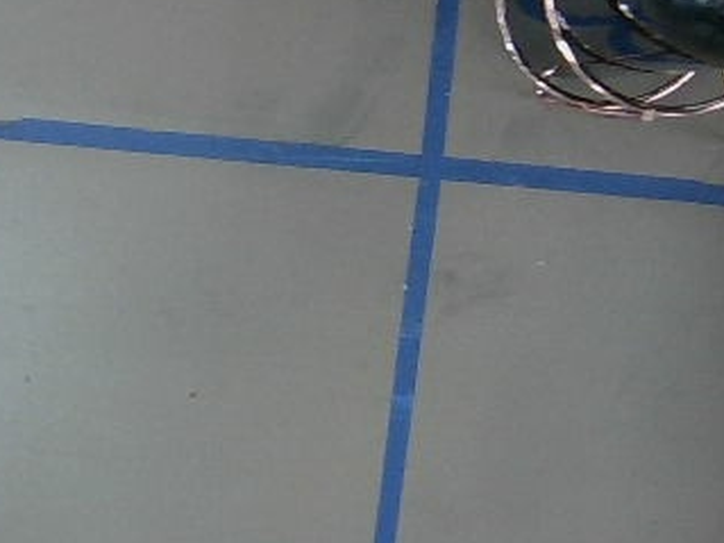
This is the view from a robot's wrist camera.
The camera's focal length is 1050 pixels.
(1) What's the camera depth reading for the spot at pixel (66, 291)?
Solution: 0.443m
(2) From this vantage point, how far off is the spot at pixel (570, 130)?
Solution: 0.454m
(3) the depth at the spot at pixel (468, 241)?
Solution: 0.459m
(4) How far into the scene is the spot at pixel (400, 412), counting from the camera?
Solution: 0.470m
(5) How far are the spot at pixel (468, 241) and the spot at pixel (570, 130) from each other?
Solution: 0.064m
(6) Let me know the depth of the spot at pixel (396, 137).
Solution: 0.446m
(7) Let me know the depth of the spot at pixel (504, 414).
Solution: 0.476m
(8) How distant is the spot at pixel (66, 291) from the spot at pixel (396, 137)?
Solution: 0.156m
